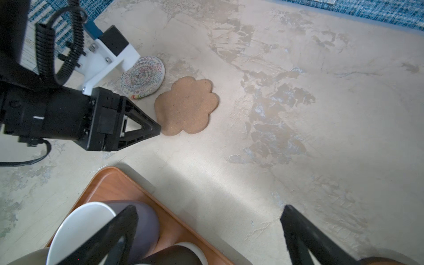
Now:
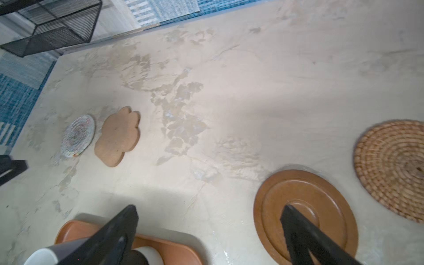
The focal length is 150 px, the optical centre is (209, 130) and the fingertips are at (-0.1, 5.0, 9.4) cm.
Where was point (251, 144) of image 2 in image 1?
[361, 204]
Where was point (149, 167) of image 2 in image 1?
[218, 158]
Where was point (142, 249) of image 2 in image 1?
[191, 246]
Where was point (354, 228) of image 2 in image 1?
out of view
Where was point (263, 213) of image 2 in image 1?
out of view
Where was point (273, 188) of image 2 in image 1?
out of view
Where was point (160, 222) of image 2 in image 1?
[216, 227]
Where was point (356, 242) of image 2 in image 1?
out of view
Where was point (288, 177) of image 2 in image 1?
out of view
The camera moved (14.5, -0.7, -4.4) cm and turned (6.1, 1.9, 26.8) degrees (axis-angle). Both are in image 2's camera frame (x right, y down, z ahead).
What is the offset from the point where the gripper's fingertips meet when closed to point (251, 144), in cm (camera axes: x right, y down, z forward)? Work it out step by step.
Match in image 1: (361, 204)
Lens distortion: small
With the camera's turn undone = (361, 204) rotated by (-6.1, -1.9, -26.8) degrees = (376, 144)
Shift in x = 376 - 251 = 125 px
Pixels from centre = 376 - 209 = 167 px
Depth = (focal length · move right - pixels from centre · move ahead) / shift = (150 · 14.5 - 167 · (-4.4)) / 125 = (2175 - (-734.8)) / 125 = 2909.8 / 125 = 23.3 cm
Right of the camera ≈ 6.6 cm
Down from the camera ≈ 2.0 cm
From the fingertips = (right, down, depth) - fingertips = (6.6, 2.0, 23.3) - (-0.1, 5.0, 9.4) = (6.7, -3.0, 13.9) cm
Between the fingers? no
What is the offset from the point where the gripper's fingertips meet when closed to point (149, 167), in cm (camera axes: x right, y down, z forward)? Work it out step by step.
Match in image 1: (218, 158)
Lens distortion: small
With the camera's turn undone = (218, 158) rotated by (-6.1, -1.9, -26.8) degrees = (229, 168)
Shift in x = 229 - 149 = 80 px
Pixels from centre = 229 - 209 = 20 px
Depth = (focal length · move right - pixels from centre · move ahead) / shift = (150 · 14.5 - 20 · (-4.4)) / 80 = (2175 - (-88)) / 80 = 2263 / 80 = 28.3 cm
Right of the camera ≈ -11.5 cm
Down from the camera ≈ 6.6 cm
From the fingertips = (right, down, depth) - fingertips = (-11.5, 6.6, 28.3) - (-0.1, 5.0, 9.4) = (-11.4, 1.6, 18.9) cm
Between the fingers? no
